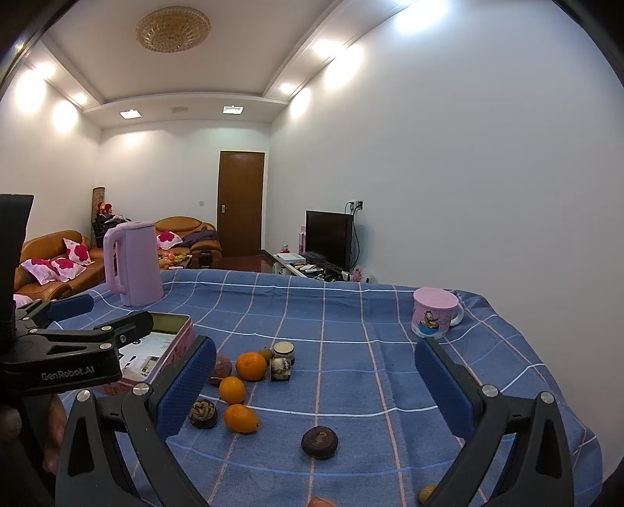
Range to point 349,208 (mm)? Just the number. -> 1950
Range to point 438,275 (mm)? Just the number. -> 1200
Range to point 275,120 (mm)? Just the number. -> 3877
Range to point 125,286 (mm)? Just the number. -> 480
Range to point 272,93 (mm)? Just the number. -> 2953
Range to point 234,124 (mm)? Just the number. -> 3903
